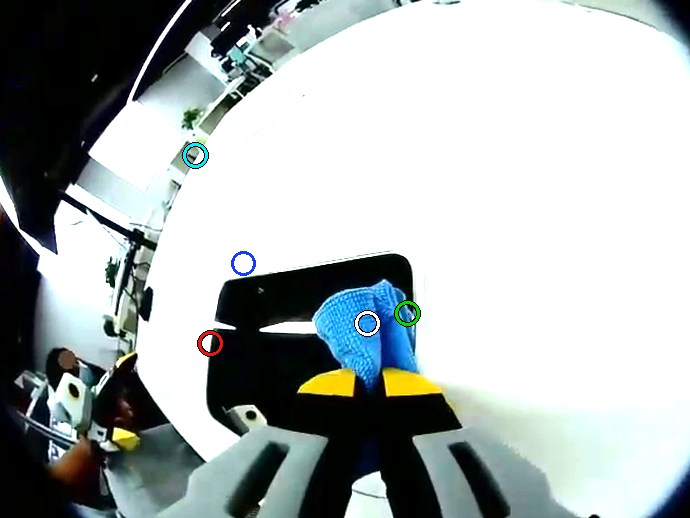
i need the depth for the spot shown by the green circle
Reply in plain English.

4.9 inches.

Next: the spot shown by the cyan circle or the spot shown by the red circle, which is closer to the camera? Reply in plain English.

The nearer one is the spot shown by the red circle.

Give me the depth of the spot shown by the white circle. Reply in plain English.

The camera is 4.0 inches from the spot shown by the white circle.

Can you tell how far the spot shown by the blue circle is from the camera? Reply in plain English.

Somewhere near 10.2 inches.

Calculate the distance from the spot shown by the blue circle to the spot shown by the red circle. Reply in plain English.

Approximately 4.2 inches.

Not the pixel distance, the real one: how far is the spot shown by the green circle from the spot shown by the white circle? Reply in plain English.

~1.2 inches

